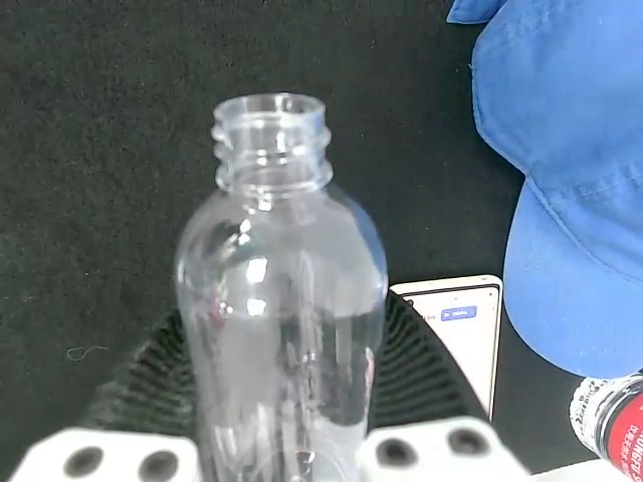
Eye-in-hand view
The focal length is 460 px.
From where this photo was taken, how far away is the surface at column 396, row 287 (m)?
0.25 meters.
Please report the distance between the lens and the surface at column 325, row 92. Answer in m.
0.23 meters.
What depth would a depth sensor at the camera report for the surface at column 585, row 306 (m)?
0.26 meters.
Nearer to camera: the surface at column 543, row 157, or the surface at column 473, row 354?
The surface at column 543, row 157.
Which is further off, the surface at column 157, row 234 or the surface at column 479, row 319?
The surface at column 479, row 319.
